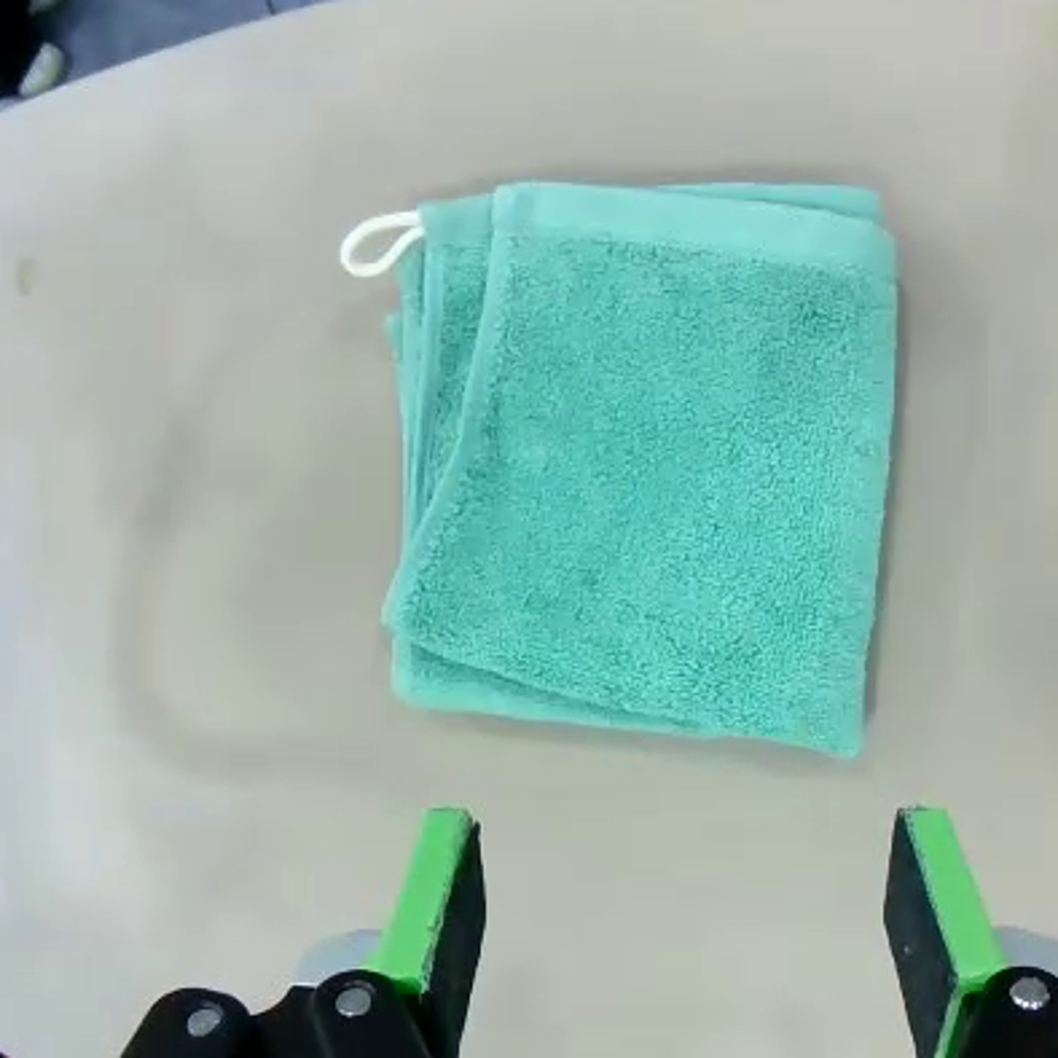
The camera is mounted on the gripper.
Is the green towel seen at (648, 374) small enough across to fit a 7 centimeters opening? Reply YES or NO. NO
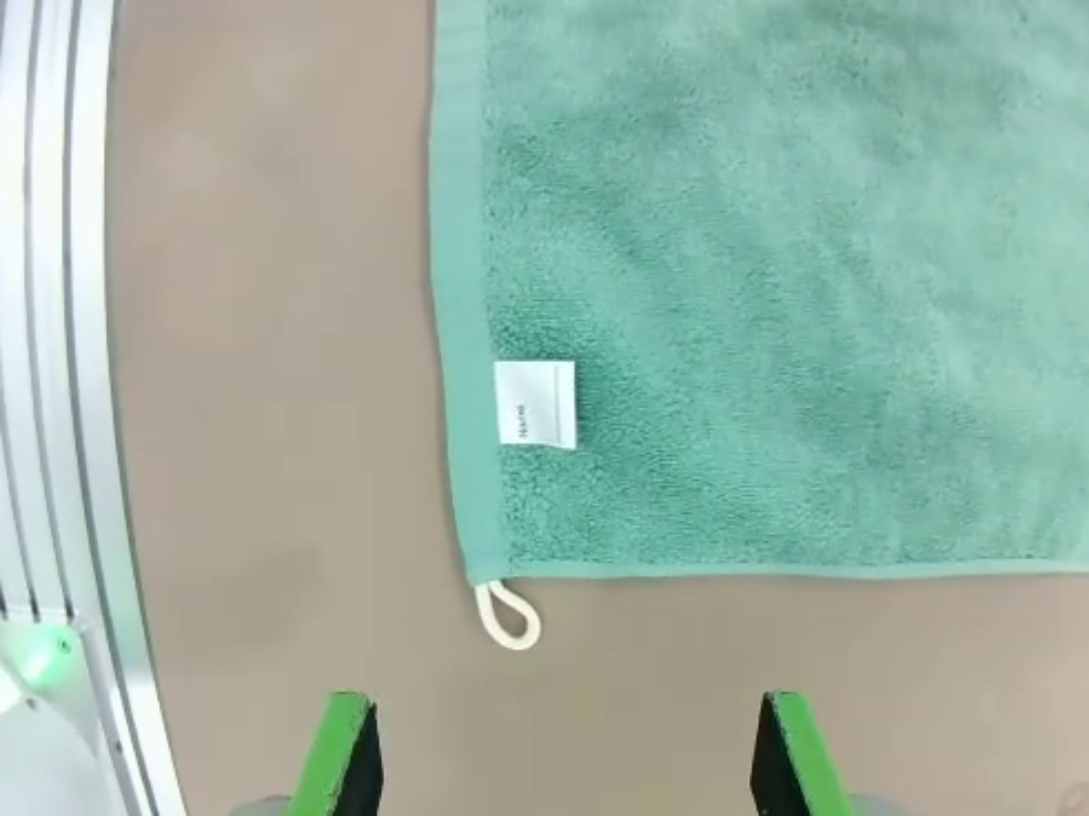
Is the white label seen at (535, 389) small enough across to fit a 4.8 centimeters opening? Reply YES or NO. YES
